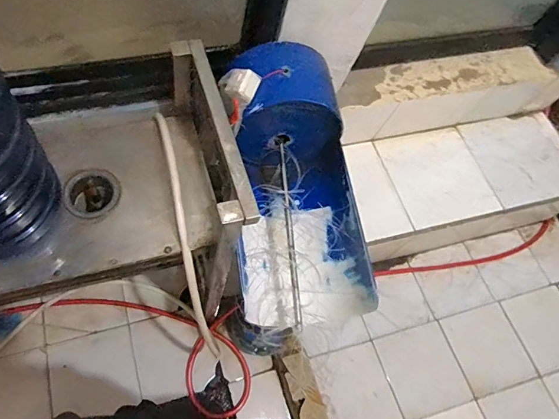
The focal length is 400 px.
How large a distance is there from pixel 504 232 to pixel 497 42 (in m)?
0.803

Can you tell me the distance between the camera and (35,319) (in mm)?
1283

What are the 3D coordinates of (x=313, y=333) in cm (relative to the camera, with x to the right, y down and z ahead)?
(11.6, 45.4, 150.7)

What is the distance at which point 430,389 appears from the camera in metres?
1.564

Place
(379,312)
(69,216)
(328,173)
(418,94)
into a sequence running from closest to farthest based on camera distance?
1. (69,216)
2. (328,173)
3. (418,94)
4. (379,312)

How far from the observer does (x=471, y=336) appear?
67.45 inches

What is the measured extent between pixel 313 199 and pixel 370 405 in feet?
2.942

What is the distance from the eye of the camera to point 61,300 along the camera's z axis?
4.421 ft

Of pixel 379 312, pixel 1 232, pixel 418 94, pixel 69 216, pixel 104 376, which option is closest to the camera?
pixel 1 232

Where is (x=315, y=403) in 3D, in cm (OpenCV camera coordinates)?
(11.2, 65.6, 139.0)

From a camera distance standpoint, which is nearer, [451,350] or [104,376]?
[104,376]

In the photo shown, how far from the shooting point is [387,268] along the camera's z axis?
172.0 centimetres

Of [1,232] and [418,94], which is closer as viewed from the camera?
[1,232]

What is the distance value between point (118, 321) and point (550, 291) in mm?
1778

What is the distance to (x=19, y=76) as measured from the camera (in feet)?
2.746

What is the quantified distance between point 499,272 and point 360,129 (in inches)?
35.15

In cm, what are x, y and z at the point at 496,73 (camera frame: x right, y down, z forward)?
(77.6, -49.9, 157.9)

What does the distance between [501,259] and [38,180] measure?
6.094 ft

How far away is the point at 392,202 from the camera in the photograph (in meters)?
1.558

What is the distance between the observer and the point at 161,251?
32.40 inches

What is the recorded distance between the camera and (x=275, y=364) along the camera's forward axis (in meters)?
1.419

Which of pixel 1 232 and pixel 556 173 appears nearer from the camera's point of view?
pixel 1 232

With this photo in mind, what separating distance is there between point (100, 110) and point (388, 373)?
1344 millimetres
